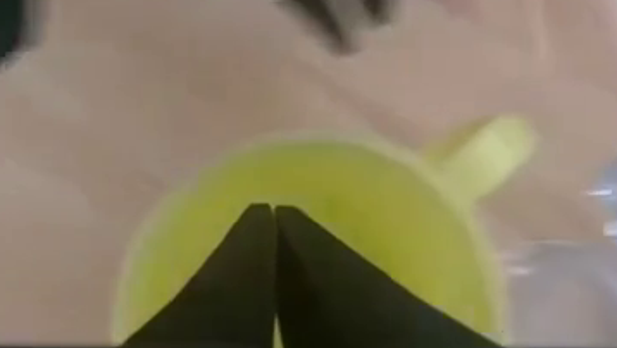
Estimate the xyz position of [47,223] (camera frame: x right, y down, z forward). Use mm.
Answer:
(-99, 19, 201)

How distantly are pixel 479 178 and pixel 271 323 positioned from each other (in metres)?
0.094

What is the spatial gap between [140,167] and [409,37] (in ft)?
0.399

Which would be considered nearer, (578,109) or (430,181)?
(430,181)

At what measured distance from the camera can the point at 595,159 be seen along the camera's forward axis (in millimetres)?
246

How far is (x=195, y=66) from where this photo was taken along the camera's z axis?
0.714 ft

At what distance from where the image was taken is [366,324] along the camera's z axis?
0.064m

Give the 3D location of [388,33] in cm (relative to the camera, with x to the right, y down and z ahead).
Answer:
(3.2, -5.8, 23.5)

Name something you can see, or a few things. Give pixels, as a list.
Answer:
- lime-yellow mug (364,202)

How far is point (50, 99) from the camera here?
0.675ft

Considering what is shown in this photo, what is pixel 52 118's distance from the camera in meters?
0.205

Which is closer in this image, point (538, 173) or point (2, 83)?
point (2, 83)

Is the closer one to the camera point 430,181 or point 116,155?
point 430,181

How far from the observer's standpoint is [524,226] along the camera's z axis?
0.238m

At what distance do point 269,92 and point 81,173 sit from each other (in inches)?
3.15

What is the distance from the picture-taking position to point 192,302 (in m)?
0.068

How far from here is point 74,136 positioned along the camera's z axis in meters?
0.206

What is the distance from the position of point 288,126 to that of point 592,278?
133 millimetres
